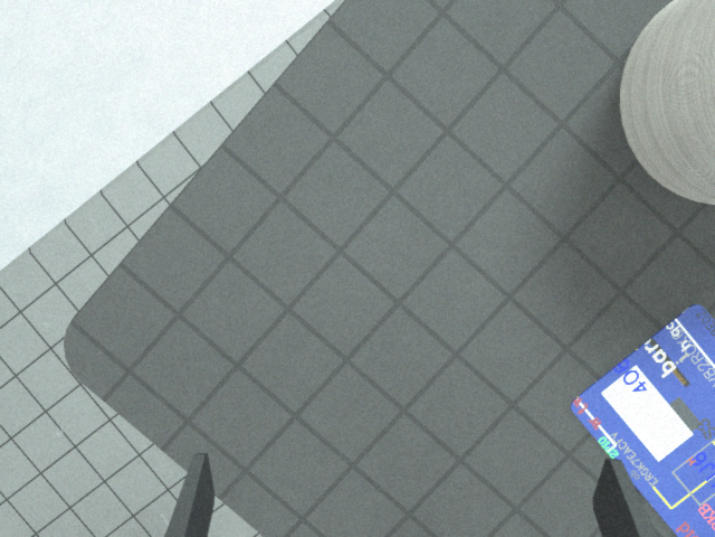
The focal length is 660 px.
Along the approach direction, how far must the gripper still advance to reach pixel (539, 459), in mm? Roughly is fine. Leave out the unit.
59

Where is the card left-right relative to the gripper fingers, and how far, in mm? Roughly is fine. Leave out the unit. Positive means right.
+91

What's the sideways correction so the jaws line up with pixel (539, 459), in mm? Roughly is fine. Leave out the unit. Use signs: + is right.
+51

Estimate how much forward motion is left before the fingertips draw even with the card. Give it in mm. Roughly is fine. Leave out the unit.
65

Determine how far the end effector tips are from pixel (341, 285). Give it in mm. Roughly is fine. Leave out the unit.
89

Tell me the sideways distance I'd have to cover to line up with pixel (498, 439). Give it in mm. Roughly is fine. Leave out the unit. Use signs: + is right.
+37

